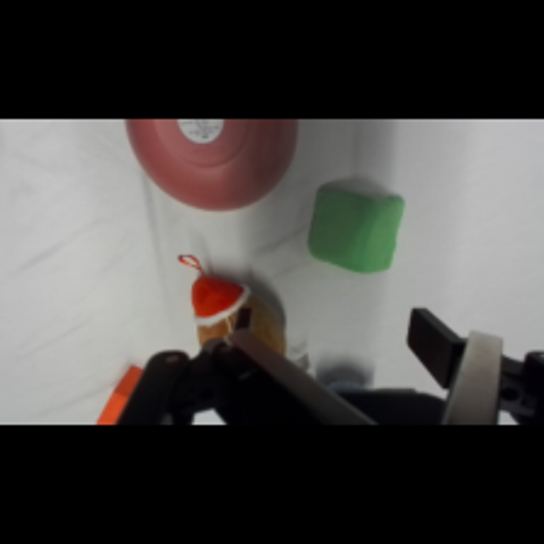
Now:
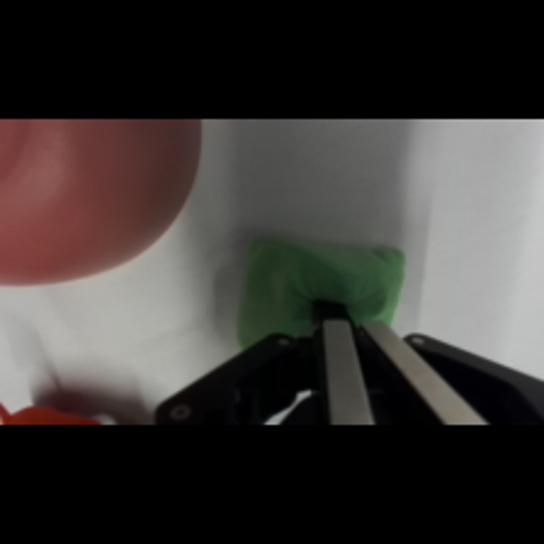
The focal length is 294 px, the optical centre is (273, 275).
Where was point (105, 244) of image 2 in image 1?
[256, 188]
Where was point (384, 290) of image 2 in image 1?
[388, 216]
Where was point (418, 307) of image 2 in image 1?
[410, 233]
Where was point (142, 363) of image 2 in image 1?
[255, 260]
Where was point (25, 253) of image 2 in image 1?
[227, 191]
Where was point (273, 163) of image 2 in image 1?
[331, 151]
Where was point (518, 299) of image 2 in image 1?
[471, 231]
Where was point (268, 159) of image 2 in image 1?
[329, 148]
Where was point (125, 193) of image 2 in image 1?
[270, 164]
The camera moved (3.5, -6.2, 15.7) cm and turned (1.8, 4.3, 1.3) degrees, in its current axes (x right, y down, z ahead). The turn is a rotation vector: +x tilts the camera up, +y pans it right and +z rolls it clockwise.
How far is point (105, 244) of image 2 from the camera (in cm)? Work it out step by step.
In image 1: (256, 188)
Lens distortion: small
Without the rotation = (256, 188) rotated by (-1.8, -4.3, -1.3) degrees = (232, 198)
Disparity in x = 232 - 105 = 127 px
Pixels from centre = 232 - 273 = -41 px
Depth = (focal length · move right - pixels from centre · move ahead) / disparity = (294 · 3.5 - (-41) · 15.7) / 127 = (1029 - (-643.7)) / 127 = 1672.7 / 127 = 13.2 cm
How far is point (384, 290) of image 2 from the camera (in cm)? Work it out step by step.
In image 1: (388, 216)
Lens distortion: small
Without the rotation = (388, 216) rotated by (-1.8, -4.3, -1.3) degrees = (361, 225)
Disparity in y = 225 - 290 = -65 px
Pixels from centre = 225 - 275 = -50 px
Depth = (focal length · move down - pixels from centre · move ahead) / disparity = (294 · (-6.2) - (-50) · 15.7) / (-65) = (-1822.8 - (-785)) / (-65) = -1037.8 / (-65) = 16.0 cm
